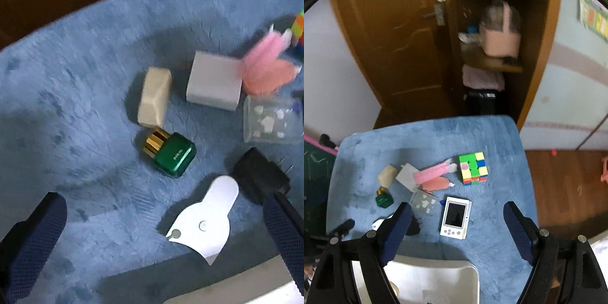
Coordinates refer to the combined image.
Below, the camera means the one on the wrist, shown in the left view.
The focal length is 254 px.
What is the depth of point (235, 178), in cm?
24.9
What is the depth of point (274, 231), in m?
0.094
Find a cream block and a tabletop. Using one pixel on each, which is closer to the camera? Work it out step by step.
Cream block: pixel (154, 101), depth ≈ 24.1 cm
Tabletop: pixel (63, 105), depth ≈ 29.1 cm
Comparison: 24.1 < 29.1
Answer: cream block
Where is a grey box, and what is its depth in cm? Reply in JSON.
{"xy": [214, 81], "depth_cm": 25.4}
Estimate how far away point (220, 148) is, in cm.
26.1
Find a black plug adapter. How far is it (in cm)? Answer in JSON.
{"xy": [261, 175], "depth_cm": 22.9}
